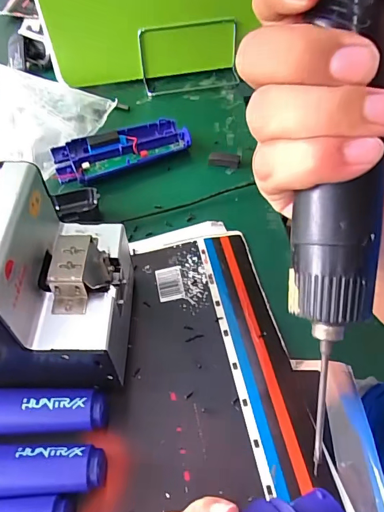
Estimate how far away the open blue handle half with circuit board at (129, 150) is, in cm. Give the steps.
Edges: (54, 167), (190, 133)
True span ~ 18.2 cm
Span in the image = sqrt((190 - 54)**2 + (167 - 133)**2) = 140 px
Focal length ~ 390 px
Distance from the camera = focal length * true span / span in the image = 390 * 18.2 / 140 = 50.7 cm
